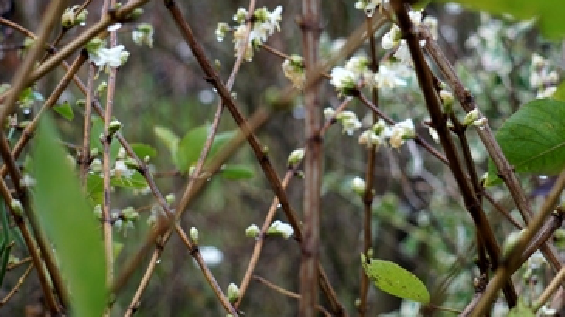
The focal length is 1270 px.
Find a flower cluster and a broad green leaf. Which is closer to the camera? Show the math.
Flower cluster: at (251, 30), depth: about 53.7 cm
Broad green leaf: at (70, 231), depth: about 33.9 cm
Compare the depths: 33.9 < 53.7
Answer: broad green leaf
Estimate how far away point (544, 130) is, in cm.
52.7
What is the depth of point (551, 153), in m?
0.532
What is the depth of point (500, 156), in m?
0.516
